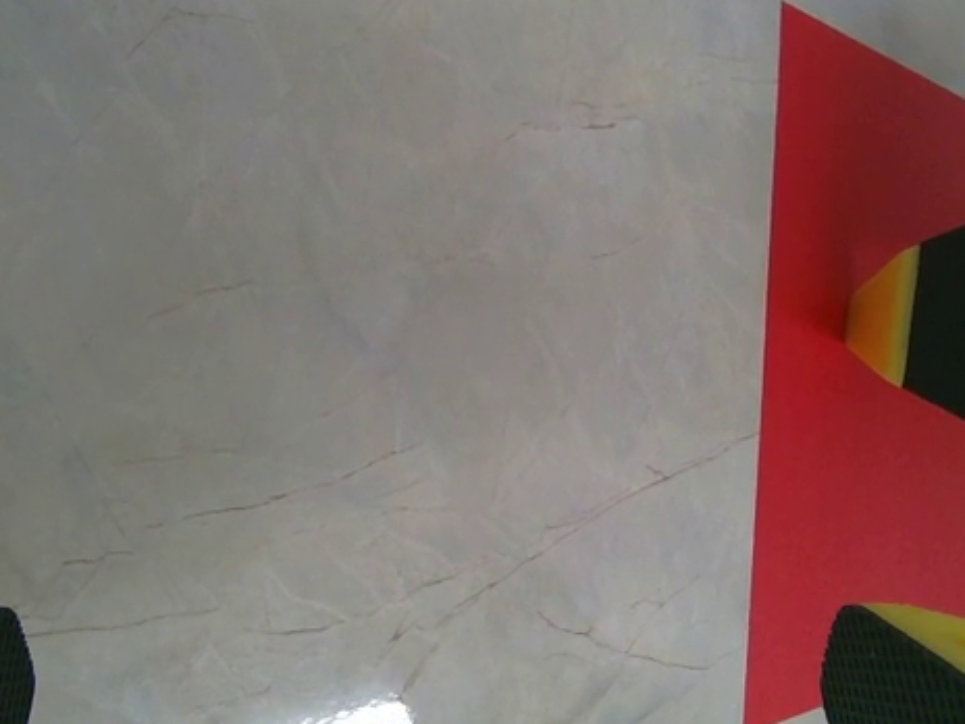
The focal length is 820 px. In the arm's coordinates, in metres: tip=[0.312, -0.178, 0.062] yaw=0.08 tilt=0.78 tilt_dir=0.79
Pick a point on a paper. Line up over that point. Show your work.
Paper: at (887, 525)
Where the gripper would land: (250, 568)
Offset right in the image ≈ 0.207 m
Offset up in the image ≈ -0.020 m (as if seen from straight overhead; perspective puts the point's pixel above the landing spot)
Image right, in the arm's axes = (cos(yaw), sin(yaw)) = (cos(0.08), sin(0.08)) = (0.997, 0.080)
Image up, in the arm's axes = (-sin(yaw), cos(yaw)) = (-0.080, 0.997)
Move = offset right · image right + offset up · image up = 0.207 · (0.997, 0.080) + (-0.020) · (-0.080, 0.997) = (0.208, -0.003) m
Goal = tip + move = (0.312, -0.178) + (0.208, -0.003) = (0.520, -0.181) m
Length of the move = √(0.208² + (-0.003)²) = 0.208 m
Lined up before the move (within 0.02 m)? 0.208 ≥ 0.02, so no
